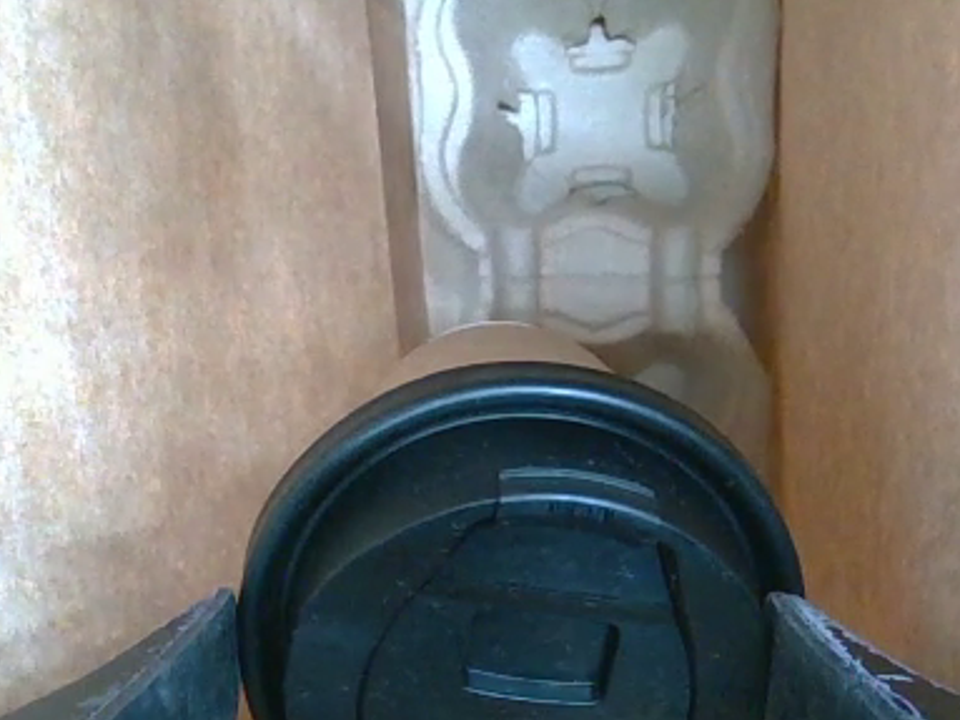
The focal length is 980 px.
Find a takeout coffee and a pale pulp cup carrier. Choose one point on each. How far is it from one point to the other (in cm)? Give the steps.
Takeout coffee: at (522, 625), depth ≈ 12.3 cm
Pale pulp cup carrier: at (585, 124), depth ≈ 28.5 cm
Difference in the image plane ≈ 12.7 cm
Depth difference = 28.5 - 12.3 = 16.2 cm
Distance = √(difference in the image plane² + depth difference²) = √(12.7² + 16.2²) = 20.6 cm
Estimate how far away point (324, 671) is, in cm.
12.4
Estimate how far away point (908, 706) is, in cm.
10.0
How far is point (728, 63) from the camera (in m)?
0.272
